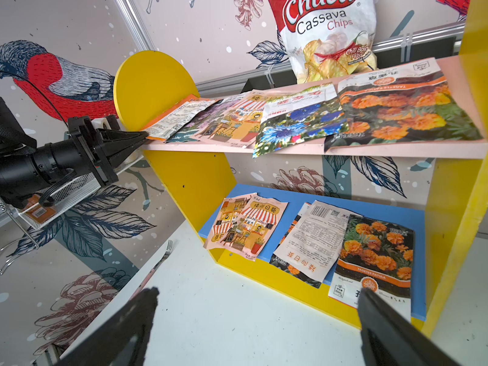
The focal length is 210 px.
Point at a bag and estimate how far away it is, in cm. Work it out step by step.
Pixel: (327, 29)
Opposite edges: (283, 41), (372, 40)
Span in pixels = √((372 - 283)² + (41 - 40)²) = 89 px
True span ≈ 15.9 cm
Distance from the camera = focal length · true span / span in pixels = 210 · 15.9 / 89 = 37.5 cm
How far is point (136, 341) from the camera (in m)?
0.083
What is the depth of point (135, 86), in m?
0.401
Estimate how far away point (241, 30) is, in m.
0.540
